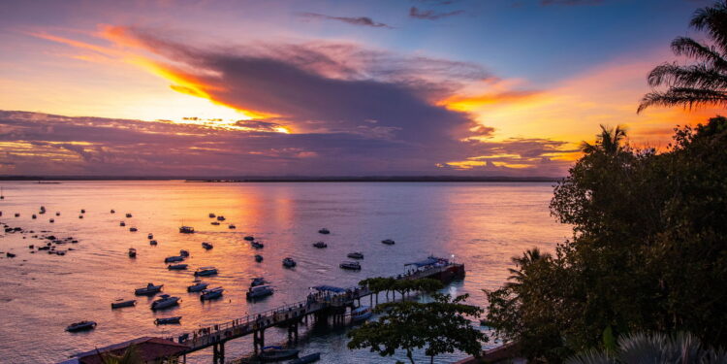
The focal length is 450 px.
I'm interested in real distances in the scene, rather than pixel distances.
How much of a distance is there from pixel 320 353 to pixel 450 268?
35.3 m

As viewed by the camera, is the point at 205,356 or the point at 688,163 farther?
the point at 205,356

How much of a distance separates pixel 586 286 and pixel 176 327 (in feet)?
152

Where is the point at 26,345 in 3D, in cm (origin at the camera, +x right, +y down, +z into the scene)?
(-3248, 1570, 4388)

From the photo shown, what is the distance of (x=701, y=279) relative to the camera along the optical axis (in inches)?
557

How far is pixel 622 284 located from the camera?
15391 millimetres

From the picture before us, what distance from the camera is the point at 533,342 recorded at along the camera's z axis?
21578 millimetres

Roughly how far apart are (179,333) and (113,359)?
43.2m

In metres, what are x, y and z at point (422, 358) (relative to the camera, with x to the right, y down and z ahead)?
(5.22, 15.69, 40.47)

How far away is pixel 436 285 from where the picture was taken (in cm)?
2783

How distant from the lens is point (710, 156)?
16922 millimetres

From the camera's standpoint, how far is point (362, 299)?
66000 millimetres

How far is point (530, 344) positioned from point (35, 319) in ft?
177

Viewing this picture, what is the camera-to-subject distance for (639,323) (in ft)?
51.0

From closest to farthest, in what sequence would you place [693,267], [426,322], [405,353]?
[693,267] → [426,322] → [405,353]

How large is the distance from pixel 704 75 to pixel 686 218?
624 centimetres

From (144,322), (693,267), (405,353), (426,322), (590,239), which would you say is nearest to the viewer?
(693,267)

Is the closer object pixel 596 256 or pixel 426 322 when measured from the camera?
pixel 596 256

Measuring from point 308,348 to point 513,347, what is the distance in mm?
22045

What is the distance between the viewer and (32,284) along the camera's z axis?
218 ft

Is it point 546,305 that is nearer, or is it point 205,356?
point 546,305

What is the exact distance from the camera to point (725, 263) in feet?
45.4

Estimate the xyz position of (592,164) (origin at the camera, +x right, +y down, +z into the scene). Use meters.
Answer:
(9.50, -0.72, 18.84)
